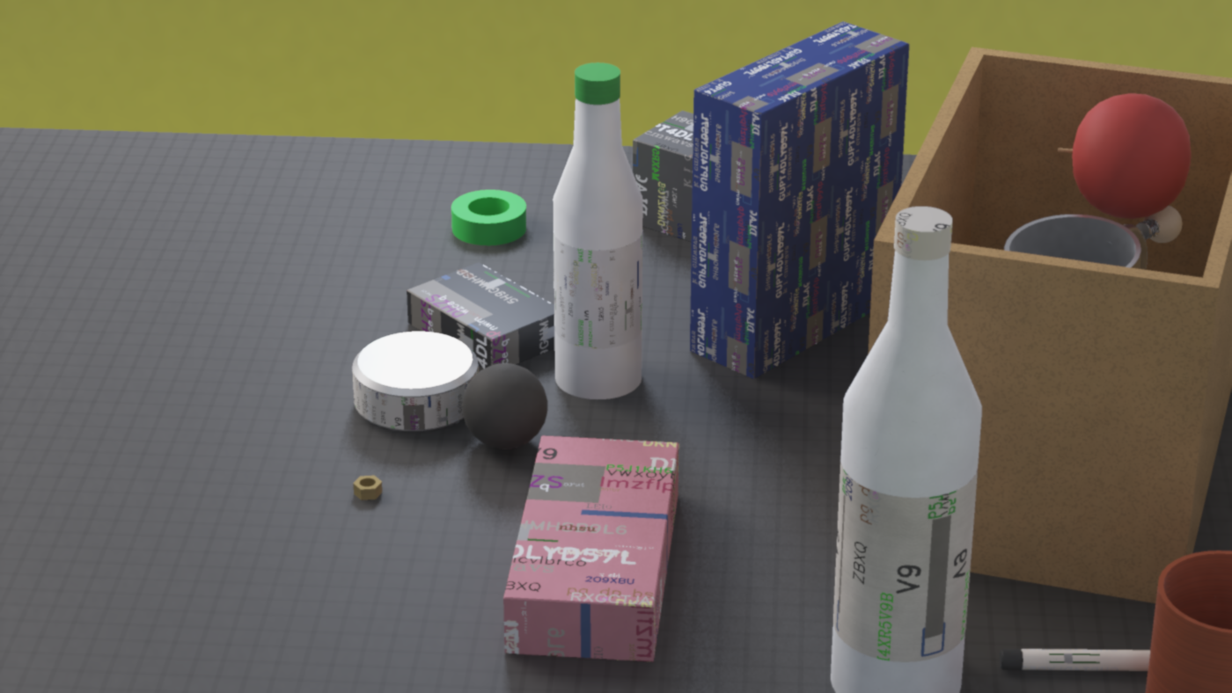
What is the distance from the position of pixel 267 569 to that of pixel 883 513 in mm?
416

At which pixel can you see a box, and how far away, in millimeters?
(593, 550), 1670 millimeters

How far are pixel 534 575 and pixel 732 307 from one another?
341 mm

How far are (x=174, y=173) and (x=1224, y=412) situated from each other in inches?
33.63

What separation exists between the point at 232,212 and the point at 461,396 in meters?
0.37

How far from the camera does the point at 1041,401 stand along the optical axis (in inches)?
64.95

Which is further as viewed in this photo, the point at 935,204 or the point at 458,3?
the point at 458,3

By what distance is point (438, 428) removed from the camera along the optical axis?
186.6 centimetres

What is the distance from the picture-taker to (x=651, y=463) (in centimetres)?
175.6

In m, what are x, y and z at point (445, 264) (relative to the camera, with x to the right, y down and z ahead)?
(-0.127, -0.062, 2.079)

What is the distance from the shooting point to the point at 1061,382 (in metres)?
1.64

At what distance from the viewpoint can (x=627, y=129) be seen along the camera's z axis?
437.3cm

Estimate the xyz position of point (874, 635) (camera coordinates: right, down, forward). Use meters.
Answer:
(0.146, 0.163, 1.568)

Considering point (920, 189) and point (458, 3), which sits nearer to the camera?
point (920, 189)

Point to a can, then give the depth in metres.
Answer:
(413, 382), 1.856 metres

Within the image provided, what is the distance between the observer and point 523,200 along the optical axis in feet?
6.99

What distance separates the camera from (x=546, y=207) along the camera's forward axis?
2.16m

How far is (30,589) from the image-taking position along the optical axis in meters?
1.70

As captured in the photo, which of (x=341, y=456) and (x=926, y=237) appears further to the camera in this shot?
(x=341, y=456)
